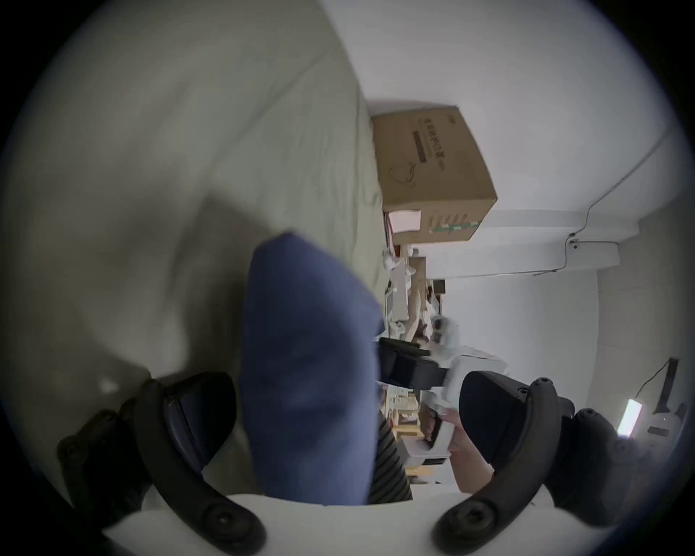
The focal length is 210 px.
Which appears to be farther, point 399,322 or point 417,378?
point 399,322

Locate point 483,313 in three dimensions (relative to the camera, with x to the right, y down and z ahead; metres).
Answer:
(2.263, 0.574, 2.932)

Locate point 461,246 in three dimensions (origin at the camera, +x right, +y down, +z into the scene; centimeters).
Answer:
(183.8, -52.2, 298.9)

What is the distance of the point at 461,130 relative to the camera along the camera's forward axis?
731mm

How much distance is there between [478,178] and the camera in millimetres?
686

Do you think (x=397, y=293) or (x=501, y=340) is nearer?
(x=397, y=293)

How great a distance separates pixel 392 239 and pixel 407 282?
307mm

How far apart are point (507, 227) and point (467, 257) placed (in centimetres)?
94.3

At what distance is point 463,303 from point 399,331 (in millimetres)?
2876

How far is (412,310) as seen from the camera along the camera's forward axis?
1.215m

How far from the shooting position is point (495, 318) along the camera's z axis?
112.59 inches

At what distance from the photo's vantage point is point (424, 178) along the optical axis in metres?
0.749

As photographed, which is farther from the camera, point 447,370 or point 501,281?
point 501,281

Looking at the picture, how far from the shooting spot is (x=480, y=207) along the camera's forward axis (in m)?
0.717

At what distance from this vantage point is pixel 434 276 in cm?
310.8

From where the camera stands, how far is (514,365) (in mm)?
2597

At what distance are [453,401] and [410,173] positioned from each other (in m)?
0.831
